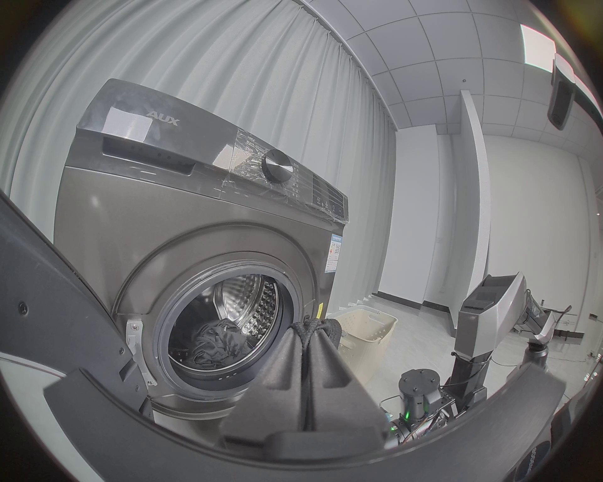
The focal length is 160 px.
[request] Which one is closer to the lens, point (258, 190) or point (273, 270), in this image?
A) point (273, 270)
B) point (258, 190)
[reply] B
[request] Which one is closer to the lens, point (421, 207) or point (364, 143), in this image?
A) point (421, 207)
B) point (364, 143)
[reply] B
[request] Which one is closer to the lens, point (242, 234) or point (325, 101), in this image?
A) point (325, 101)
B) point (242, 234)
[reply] B
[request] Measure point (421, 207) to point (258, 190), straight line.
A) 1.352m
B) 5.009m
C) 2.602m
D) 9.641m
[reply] C
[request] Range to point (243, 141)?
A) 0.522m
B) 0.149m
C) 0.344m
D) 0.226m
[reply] D
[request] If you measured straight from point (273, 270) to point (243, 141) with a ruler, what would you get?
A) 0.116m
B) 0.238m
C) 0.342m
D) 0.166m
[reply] B
